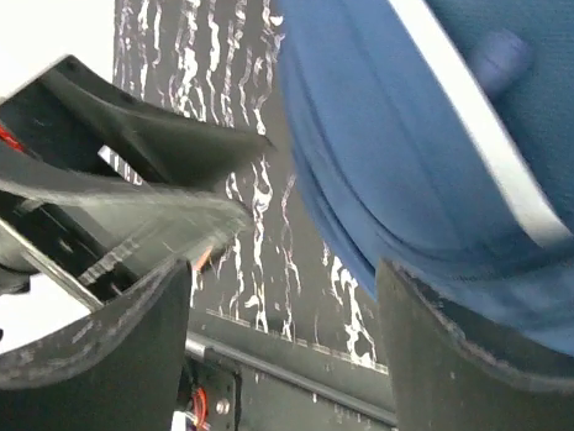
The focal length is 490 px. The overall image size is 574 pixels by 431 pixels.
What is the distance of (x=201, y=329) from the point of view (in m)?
0.563

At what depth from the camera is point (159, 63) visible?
2.100 ft

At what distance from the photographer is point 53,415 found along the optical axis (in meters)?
0.062

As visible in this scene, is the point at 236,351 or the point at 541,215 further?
the point at 236,351

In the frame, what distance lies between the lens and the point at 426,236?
17.9 cm

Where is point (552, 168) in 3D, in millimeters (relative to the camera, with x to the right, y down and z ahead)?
(83, -15, 150)

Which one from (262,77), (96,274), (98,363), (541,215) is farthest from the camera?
(262,77)

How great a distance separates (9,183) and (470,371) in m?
0.176

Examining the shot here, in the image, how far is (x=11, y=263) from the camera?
24.3 cm

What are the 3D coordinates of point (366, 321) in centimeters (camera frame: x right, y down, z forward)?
(6.3, 8.4, 38.4)

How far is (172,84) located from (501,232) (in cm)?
53.4

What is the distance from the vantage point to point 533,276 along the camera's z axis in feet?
0.517

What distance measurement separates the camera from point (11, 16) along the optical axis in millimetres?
689

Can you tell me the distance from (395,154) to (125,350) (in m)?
0.133

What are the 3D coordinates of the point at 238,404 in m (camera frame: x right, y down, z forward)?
(-0.050, 0.194, 0.500)

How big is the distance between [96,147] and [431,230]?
0.175 m

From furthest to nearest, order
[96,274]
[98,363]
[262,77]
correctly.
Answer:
[262,77] → [96,274] → [98,363]

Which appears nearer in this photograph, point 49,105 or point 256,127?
point 49,105

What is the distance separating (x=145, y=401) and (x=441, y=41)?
149 mm

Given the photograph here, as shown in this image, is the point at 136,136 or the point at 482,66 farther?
the point at 136,136

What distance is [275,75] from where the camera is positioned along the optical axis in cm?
46.5

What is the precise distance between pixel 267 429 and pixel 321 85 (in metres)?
0.366

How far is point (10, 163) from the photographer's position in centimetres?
18.9
